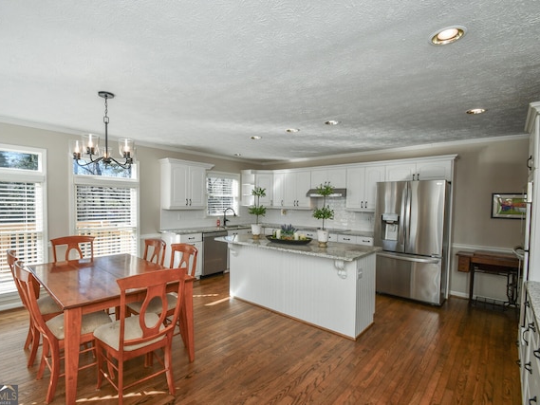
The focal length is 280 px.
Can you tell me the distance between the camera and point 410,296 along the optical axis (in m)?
4.47

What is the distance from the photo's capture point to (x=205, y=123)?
12.1ft

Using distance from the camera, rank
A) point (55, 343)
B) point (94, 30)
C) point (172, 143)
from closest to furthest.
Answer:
1. point (94, 30)
2. point (55, 343)
3. point (172, 143)

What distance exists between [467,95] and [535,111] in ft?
1.75

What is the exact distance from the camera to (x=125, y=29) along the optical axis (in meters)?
1.64

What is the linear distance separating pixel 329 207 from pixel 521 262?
319 centimetres

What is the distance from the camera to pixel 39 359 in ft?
8.65

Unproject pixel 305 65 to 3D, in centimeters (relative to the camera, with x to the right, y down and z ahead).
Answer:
(26, -101, 210)

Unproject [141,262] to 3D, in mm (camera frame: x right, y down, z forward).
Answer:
(-1504, 700, 3262)

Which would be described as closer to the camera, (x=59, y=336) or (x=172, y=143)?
(x=59, y=336)

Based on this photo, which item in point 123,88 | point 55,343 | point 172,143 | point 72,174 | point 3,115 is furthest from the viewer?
point 172,143

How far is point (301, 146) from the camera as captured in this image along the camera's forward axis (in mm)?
5245

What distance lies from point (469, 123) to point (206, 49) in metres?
3.46

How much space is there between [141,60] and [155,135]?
256 centimetres

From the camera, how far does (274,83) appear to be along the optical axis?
2.42 meters

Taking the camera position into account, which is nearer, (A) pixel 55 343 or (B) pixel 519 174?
(A) pixel 55 343

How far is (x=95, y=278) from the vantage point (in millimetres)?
2600

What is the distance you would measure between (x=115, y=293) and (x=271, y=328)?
191 cm

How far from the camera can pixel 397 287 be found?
15.1ft

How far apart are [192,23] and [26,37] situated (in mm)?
1092

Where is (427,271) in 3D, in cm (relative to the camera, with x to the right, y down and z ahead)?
(236, 104, 434)

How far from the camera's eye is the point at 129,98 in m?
2.76

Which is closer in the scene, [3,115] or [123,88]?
[123,88]
